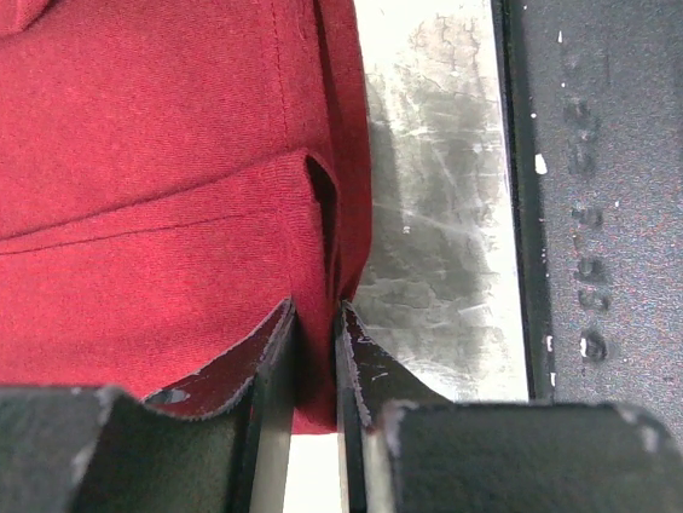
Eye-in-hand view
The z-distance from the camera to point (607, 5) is 12.0 cm.
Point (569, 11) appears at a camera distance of 12.3 cm.
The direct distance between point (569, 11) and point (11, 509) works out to 14.7 cm.
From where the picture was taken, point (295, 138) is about 14.3 cm away.
